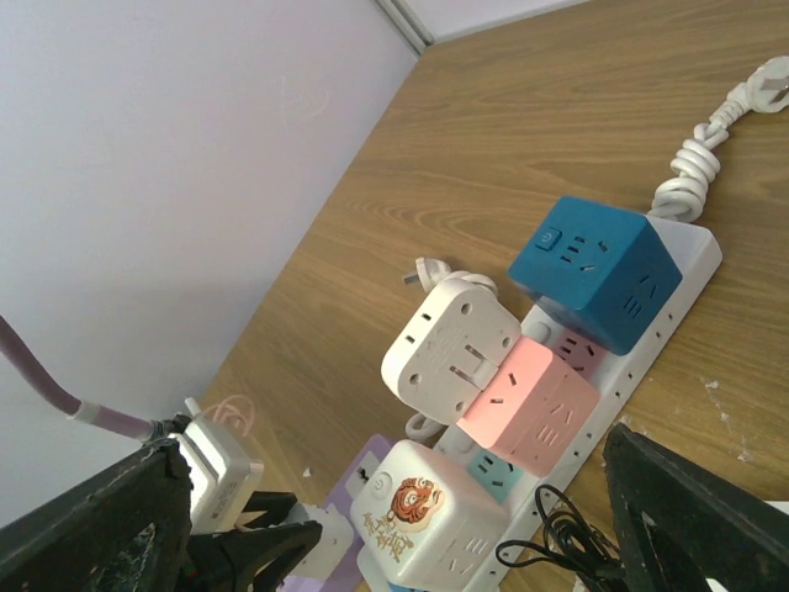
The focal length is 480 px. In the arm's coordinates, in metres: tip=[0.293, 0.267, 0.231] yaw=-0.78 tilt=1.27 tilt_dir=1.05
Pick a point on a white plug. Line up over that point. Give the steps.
White plug: at (226, 475)
Spot straight below the gripper: below the image
Gap right in the image: about -0.140 m
Gap up in the image: about 0.046 m
Image right, in the arm's axes = (cos(yaw), sin(yaw)) = (cos(-0.78), sin(-0.78)) = (0.711, -0.703)
Image up, in the arm's axes = (-sin(yaw), cos(yaw)) = (0.703, 0.711)
Move = gap right * image right + gap up * image up = -0.140 * (0.711, -0.703) + 0.046 * (0.703, 0.711) = (-0.067, 0.131) m
New position = tip + move = (0.293, 0.267) + (-0.067, 0.131) = (0.226, 0.398) m
Length of the move = sqrt((-0.067)^2 + 0.131^2) = 0.147 m
Already lined up (within 0.02 m)? 0.147 >= 0.02, so no
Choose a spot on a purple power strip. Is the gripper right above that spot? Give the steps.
Purple power strip: at (340, 493)
Spot straight below the gripper: below the image
Gap right in the image: about -0.222 m
Gap up in the image: about 0.096 m
Image right, in the arm's axes = (cos(yaw), sin(yaw)) = (cos(-0.78), sin(-0.78)) = (0.711, -0.703)
Image up, in the arm's axes = (-sin(yaw), cos(yaw)) = (0.703, 0.711)
Move = gap right * image right + gap up * image up = -0.222 * (0.711, -0.703) + 0.096 * (0.703, 0.711) = (-0.090, 0.224) m
New position = tip + move = (0.293, 0.267) + (-0.090, 0.224) = (0.203, 0.491) m
Length of the move = sqrt((-0.090)^2 + 0.224^2) = 0.241 m
Lined up (within 0.02 m)? 0.241 >= 0.02, so no
